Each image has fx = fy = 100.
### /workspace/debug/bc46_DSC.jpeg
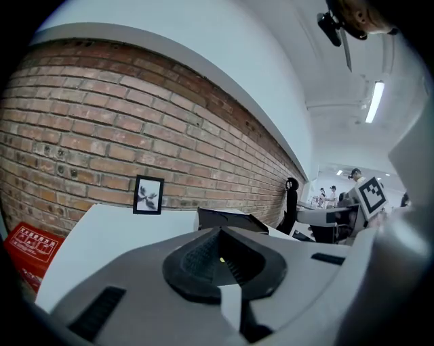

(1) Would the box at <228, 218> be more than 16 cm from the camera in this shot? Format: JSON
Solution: {"answer": true}
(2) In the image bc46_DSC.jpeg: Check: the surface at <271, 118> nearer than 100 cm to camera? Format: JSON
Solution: {"answer": true}
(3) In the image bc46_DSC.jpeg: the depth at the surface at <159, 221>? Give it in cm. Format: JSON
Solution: {"answer_cm": 33.7}
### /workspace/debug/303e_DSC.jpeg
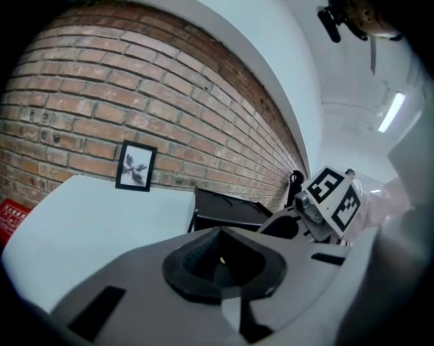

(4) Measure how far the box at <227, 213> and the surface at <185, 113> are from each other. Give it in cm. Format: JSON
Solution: {"answer_cm": 36.2}
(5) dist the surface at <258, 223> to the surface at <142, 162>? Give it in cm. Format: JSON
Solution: {"answer_cm": 37.6}
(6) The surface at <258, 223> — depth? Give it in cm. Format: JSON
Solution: {"answer_cm": 21.9}
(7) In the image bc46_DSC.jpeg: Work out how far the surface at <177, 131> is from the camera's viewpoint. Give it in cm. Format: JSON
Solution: {"answer_cm": 41.7}
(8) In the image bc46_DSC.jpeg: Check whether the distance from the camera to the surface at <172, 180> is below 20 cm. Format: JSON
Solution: {"answer": false}
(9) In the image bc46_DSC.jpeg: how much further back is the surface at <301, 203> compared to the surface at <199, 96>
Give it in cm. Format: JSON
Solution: {"answer_cm": 152.9}
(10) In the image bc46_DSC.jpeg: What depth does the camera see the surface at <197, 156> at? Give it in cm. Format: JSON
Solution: {"answer_cm": 49.4}
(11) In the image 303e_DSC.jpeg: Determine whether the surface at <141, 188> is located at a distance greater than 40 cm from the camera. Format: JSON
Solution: {"answer": false}
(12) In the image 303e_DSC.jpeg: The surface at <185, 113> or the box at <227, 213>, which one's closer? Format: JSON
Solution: {"answer": "box at <227, 213>"}
